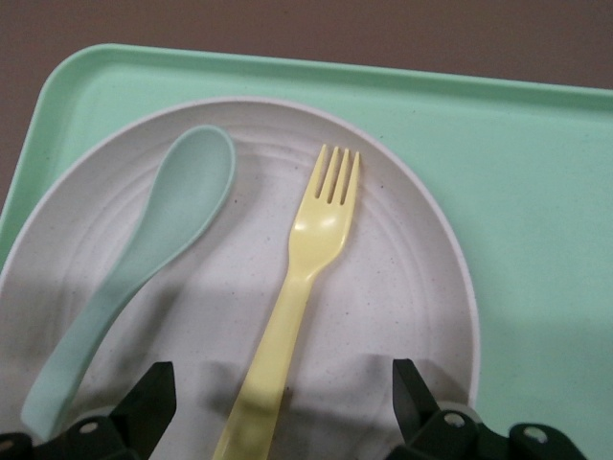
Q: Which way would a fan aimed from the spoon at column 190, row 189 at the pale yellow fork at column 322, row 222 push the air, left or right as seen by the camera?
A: right
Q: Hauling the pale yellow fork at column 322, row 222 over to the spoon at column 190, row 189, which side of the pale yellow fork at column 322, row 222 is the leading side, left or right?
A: left
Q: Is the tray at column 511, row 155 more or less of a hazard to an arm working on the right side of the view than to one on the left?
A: more
